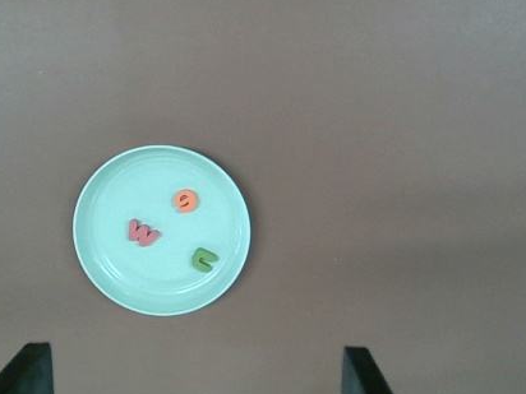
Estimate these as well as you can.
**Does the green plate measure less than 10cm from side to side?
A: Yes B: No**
B

